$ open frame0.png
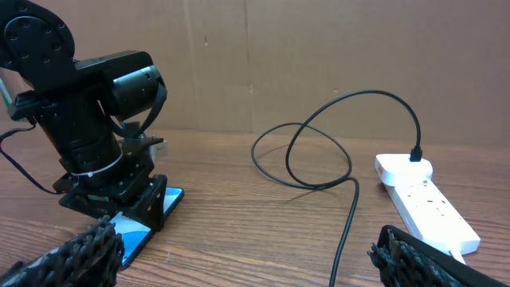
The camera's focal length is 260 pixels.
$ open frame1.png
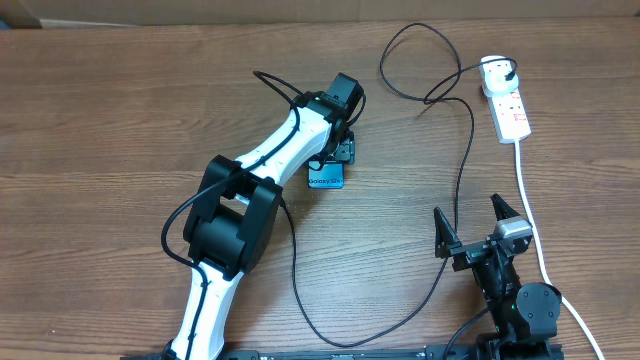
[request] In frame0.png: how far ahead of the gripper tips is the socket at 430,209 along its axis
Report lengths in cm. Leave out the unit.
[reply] 18.8
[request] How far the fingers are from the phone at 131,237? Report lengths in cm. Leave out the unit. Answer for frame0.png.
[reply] 29.8
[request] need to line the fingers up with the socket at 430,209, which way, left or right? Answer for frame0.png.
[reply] right
